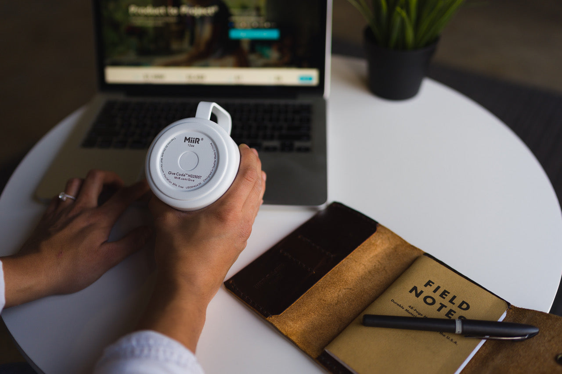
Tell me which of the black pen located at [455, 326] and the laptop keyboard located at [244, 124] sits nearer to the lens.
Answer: the black pen
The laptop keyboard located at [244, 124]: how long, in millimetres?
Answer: 261 mm
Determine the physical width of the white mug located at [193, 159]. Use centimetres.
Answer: 7.7 cm
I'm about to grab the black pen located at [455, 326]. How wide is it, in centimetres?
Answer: 1.1 cm
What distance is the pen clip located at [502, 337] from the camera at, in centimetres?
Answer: 46.1 cm
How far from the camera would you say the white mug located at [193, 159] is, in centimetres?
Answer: 49.5 cm
